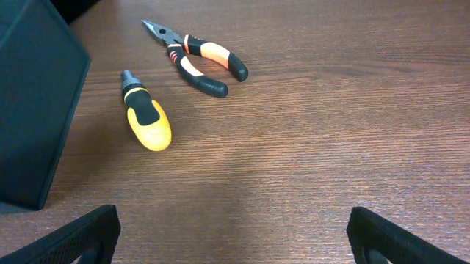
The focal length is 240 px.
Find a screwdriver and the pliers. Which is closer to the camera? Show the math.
Screwdriver: at (147, 118), depth ≈ 19.5 cm
Pliers: at (201, 48), depth ≈ 26.0 cm
Depths: 19.5 < 26.0
Closer to the camera: screwdriver
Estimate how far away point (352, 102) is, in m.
0.23
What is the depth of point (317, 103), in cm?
22.9
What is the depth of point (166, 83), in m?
0.26
